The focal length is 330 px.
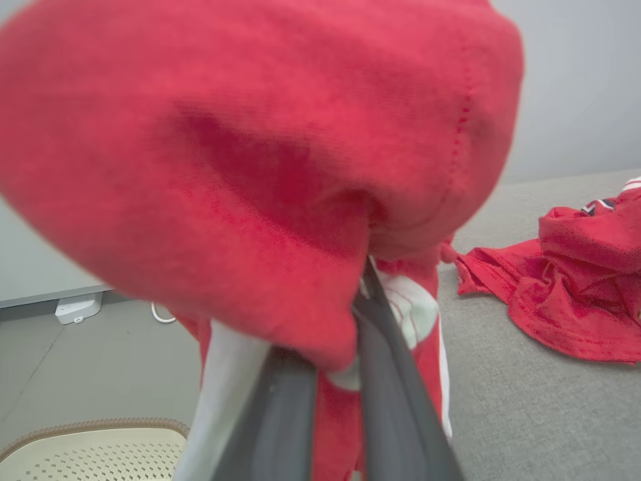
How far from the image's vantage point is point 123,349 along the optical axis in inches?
29.73

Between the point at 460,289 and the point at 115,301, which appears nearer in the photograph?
the point at 460,289

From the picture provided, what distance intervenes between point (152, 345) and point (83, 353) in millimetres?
160

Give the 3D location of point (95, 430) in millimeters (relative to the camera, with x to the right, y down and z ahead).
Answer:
(-306, 258, 449)

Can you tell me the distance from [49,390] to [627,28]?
1.42m

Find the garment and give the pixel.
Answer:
[218,166]

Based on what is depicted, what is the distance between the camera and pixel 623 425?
18.2 cm

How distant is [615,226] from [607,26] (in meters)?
0.70

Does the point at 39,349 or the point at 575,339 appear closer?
the point at 575,339

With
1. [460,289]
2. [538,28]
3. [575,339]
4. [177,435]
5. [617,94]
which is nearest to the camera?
[575,339]

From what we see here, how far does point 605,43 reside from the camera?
61.8 centimetres

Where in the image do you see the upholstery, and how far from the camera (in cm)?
(584, 414), 19.3 cm

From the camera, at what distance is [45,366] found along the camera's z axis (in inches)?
29.06

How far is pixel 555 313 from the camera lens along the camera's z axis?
8.79 inches

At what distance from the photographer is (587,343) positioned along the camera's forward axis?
211 mm

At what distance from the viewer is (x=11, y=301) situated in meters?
0.82

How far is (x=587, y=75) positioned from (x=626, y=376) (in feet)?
2.42

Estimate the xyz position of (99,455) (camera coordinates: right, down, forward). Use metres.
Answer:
(-0.320, 0.311, 0.475)

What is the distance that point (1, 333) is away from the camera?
836mm
